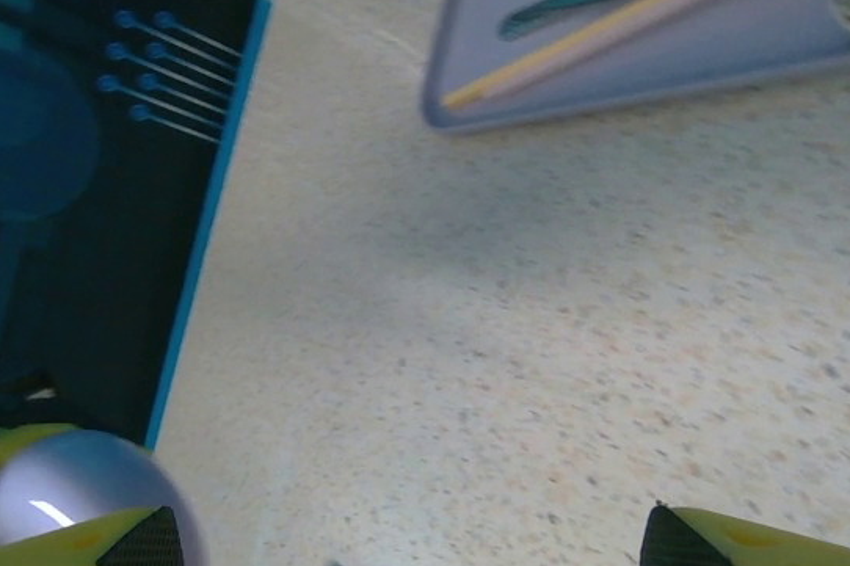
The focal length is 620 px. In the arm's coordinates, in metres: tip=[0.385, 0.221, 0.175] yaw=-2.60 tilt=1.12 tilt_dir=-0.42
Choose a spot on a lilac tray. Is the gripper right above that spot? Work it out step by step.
Lilac tray: pixel (769, 29)
Where the gripper would land: (810, 540)
Error right in the picture: about 0.030 m, after correcting for the viewing angle (in raw pixels, the point is left of the landing spot)
Error up in the picture: about 0.183 m
Picture right, in the arm's axes = (cos(yaw), sin(yaw)) = (cos(-2.60), sin(-2.60)) = (-0.857, -0.516)
Picture up, in the arm's axes = (-sin(yaw), cos(yaw)) = (0.516, -0.857)
Move = error right * picture right + error up * picture up = 0.030 * (-0.857, -0.516) + 0.183 * (0.516, -0.857) = (0.069, -0.172) m
Goal = tip + move = (0.385, 0.221) + (0.069, -0.172) = (0.454, 0.049) m
Length of the move = sqrt(0.069^2 + (-0.172)^2) = 0.185 m
Lined up (within 0.02 m)? 0.185 >= 0.02, so no
